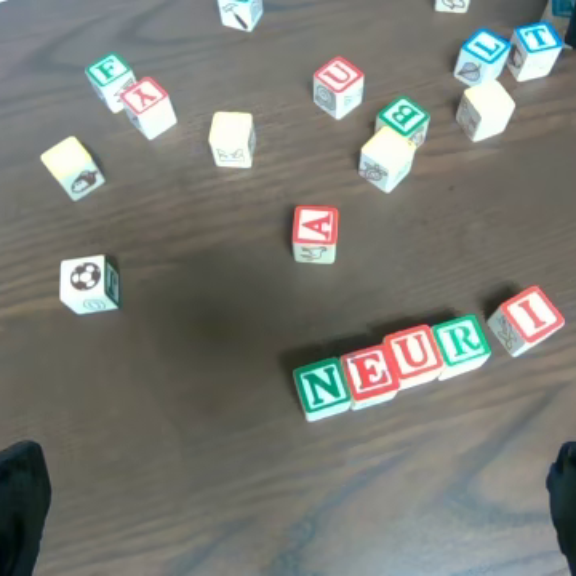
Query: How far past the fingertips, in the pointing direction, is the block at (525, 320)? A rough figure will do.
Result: 212 millimeters.
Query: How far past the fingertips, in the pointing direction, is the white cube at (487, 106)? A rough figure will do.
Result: 341 millimeters.
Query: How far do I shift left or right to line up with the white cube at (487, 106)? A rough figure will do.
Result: Right: 146 millimeters.
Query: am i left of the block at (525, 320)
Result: Yep.
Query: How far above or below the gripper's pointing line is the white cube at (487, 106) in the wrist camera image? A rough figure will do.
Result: Up: 24 millimeters.
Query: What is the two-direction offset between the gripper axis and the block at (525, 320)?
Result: Right: 145 millimeters, down: 88 millimeters.
